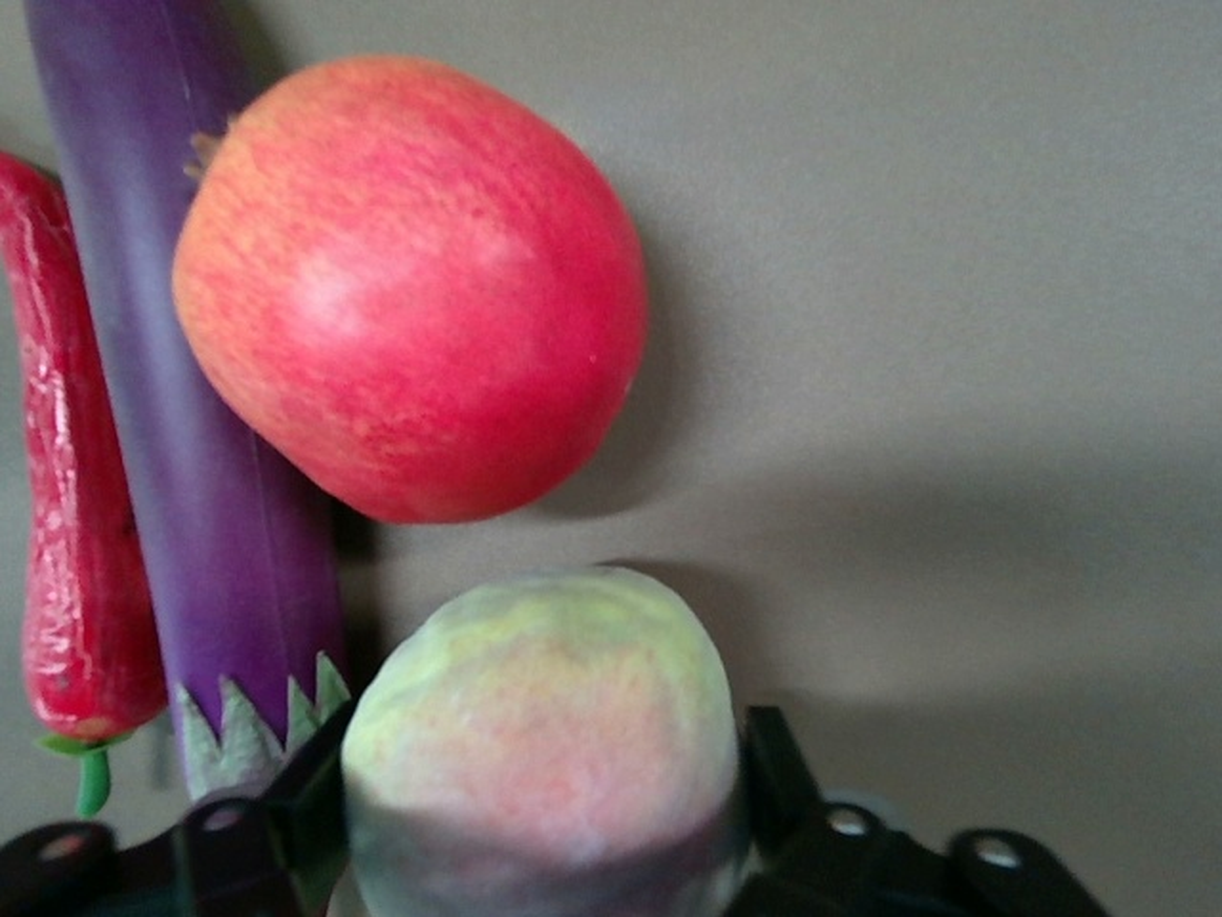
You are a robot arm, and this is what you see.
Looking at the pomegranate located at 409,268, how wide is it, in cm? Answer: 7.0 cm
